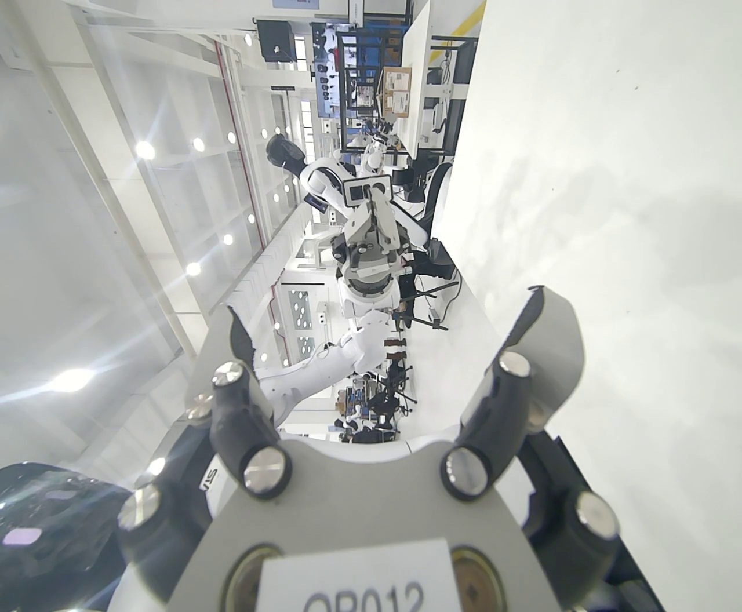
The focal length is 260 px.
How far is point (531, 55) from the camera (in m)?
0.306
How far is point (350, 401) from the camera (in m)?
4.627
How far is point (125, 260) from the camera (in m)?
3.349
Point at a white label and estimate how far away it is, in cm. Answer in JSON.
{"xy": [410, 576], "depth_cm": 4.3}
